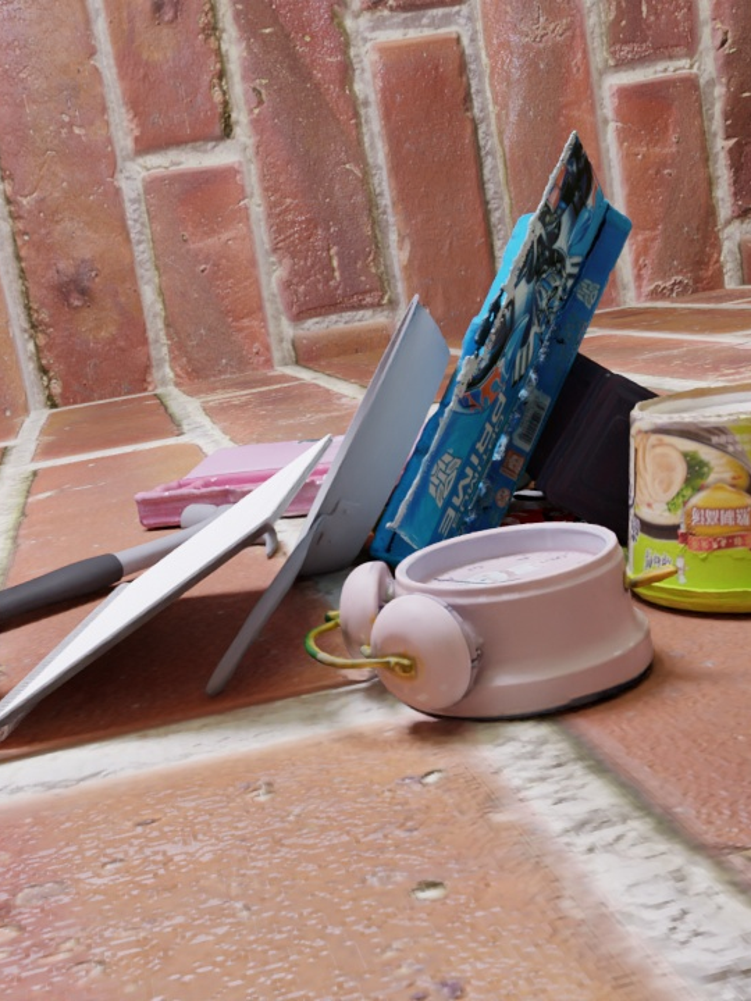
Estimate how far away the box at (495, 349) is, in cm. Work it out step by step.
Edge pixels: (580, 142), (385, 563)
Physical span ≈ 27.0 cm
Span in pixels = sqrt((580 - 385)^2 + (563 - 142)^2) = 464 px
Focal length ≈ 1280 px
Distance = focal length * physical span / span in pixels = 1280 * 27.0 / 464 = 74.5 cm
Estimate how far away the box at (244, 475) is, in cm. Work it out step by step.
Edge pixels: (136, 494), (325, 475)
Physical span ≈ 16.5 cm
Span in pixels = sqrt((325 - 136)^2 + (494 - 475)^2) = 190 px
Distance = focal length * physical span / span in pixels = 1280 * 16.5 / 190 = 111.2 cm
